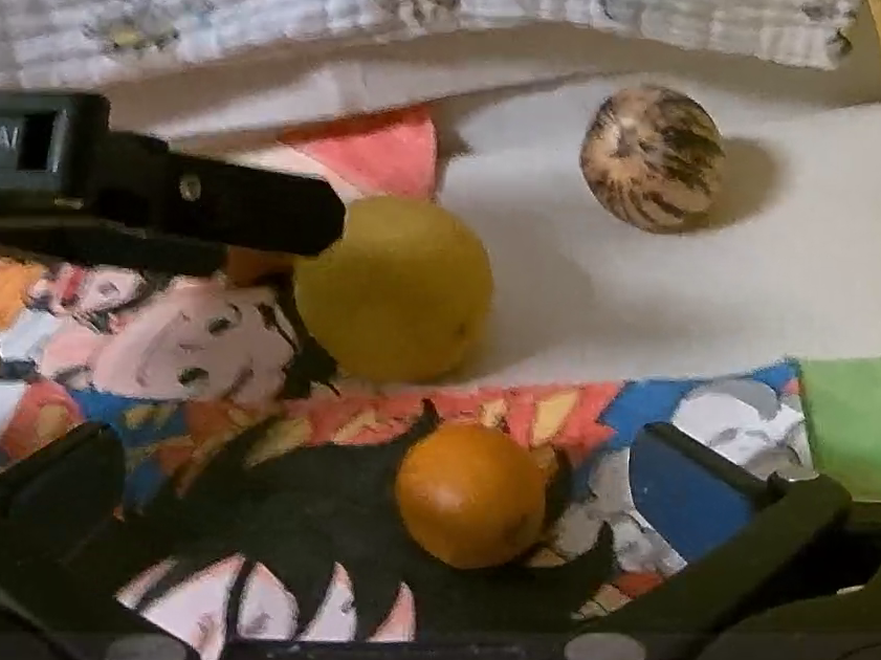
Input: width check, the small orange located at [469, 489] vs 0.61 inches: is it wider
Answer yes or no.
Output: yes
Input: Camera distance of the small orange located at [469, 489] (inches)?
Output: approximately 6.5 inches
